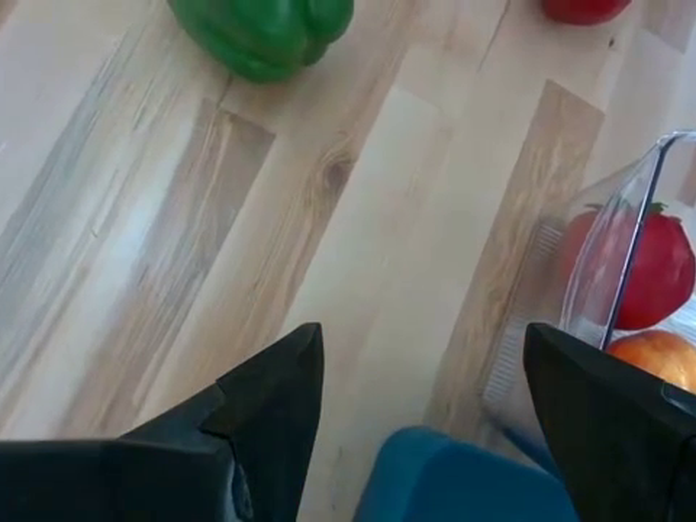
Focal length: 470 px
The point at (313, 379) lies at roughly 9.6 centimeters from the camera.
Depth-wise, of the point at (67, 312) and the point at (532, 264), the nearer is the point at (67, 312).
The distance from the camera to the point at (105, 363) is 22.6 centimeters.
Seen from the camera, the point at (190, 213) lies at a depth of 23.9 centimeters.
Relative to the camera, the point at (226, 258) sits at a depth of 24.1 centimeters.
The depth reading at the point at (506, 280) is 27.0 centimeters.
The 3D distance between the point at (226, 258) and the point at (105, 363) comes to 7.3 centimeters.
